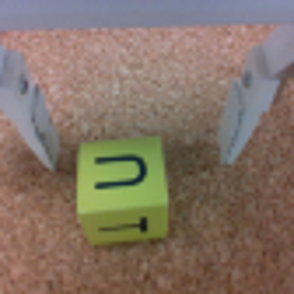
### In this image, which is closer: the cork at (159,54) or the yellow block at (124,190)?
yellow block

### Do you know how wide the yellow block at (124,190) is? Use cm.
3.4

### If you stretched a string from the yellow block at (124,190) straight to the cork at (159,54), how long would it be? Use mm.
126

